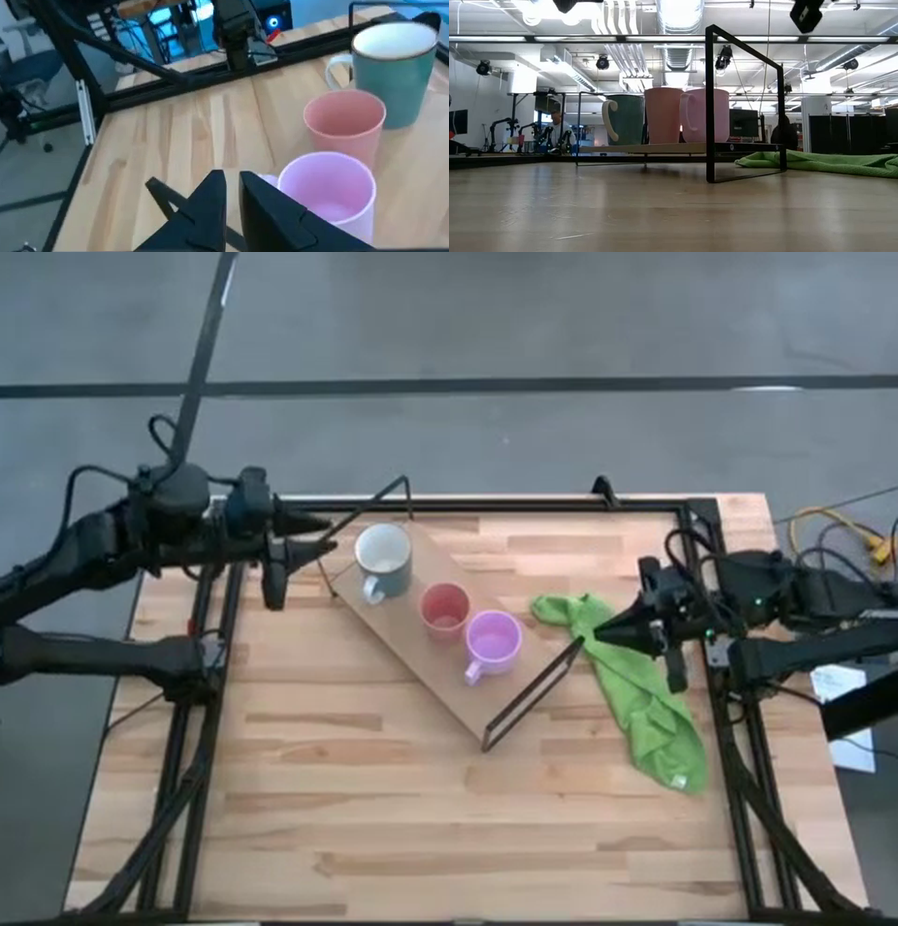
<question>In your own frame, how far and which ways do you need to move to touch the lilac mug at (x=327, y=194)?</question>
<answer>About 0.122 meters to the right, 0.136 meters down and 0.211 meters forward.</answer>
